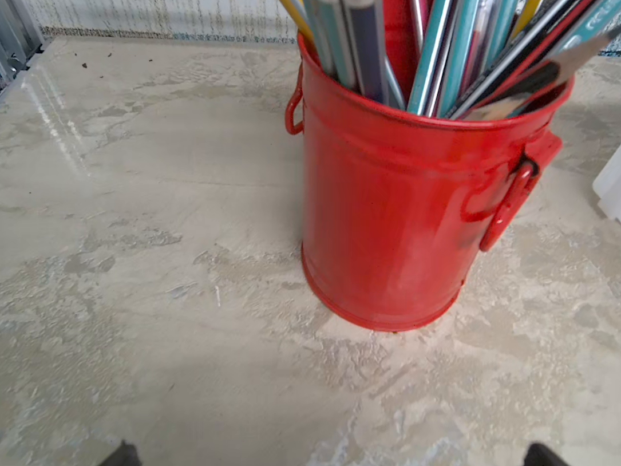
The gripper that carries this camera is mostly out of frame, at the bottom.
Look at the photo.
how much do we shift the wrist sideways to center the fingers on the red pencil cup located at (396, 193)
Report lengths in centimeters. Number only. Use signs: + is right.
+2.4
Still short of the red pencil cup located at (396, 193) after the jaws advance 9 cm straight ahead? (Y/N)
N
In the wrist camera, up or down from the end effector centerline, how far is the red pencil cup located at (396, 193) (centimeters)? Number only. Positive means down.
-4.3
